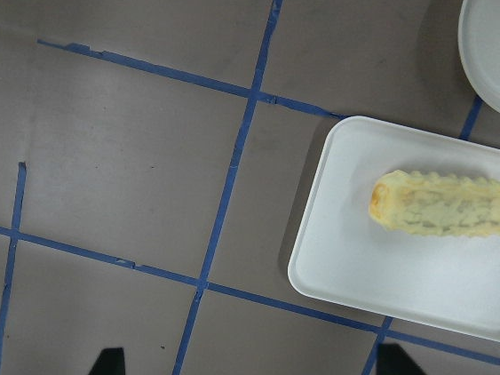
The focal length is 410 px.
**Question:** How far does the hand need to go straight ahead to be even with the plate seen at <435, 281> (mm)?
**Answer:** About 330mm along the axis.

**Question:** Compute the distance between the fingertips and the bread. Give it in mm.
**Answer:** About 341mm straight-line.

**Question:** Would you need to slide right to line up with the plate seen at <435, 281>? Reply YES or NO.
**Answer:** YES

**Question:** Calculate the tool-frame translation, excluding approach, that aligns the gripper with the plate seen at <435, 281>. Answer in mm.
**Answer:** It's 248mm to the right and 70mm down in the gripper's frame.

